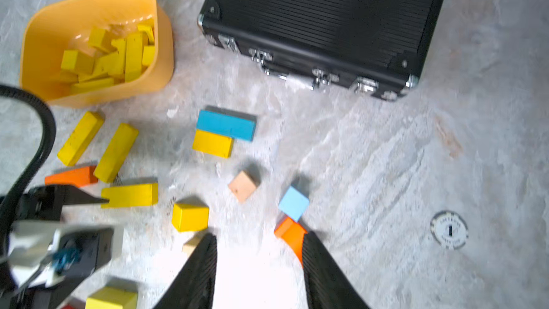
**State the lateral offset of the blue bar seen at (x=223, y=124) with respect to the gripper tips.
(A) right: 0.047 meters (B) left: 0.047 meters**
(B)

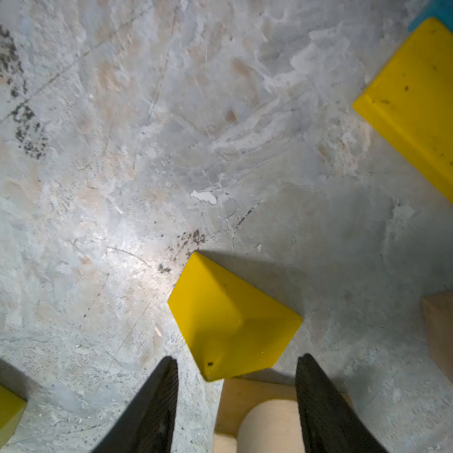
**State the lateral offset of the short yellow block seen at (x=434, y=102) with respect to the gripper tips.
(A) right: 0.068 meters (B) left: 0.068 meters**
(A)

